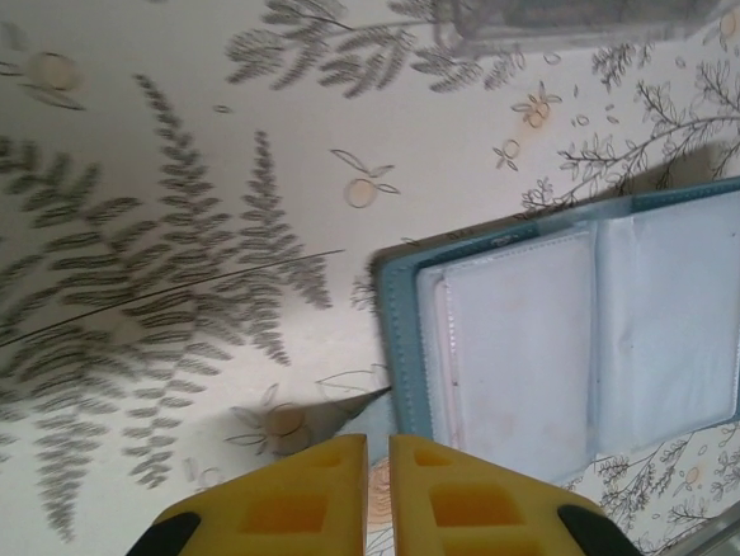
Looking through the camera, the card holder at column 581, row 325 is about 6.6 in away.
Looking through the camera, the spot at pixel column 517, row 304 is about 6.1 in away.
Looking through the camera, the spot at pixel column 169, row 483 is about 5.1 in away.
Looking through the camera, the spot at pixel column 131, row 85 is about 4.2 in away.
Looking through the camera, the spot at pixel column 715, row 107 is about 7.4 in away.
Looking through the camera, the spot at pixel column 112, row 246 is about 4.4 in away.
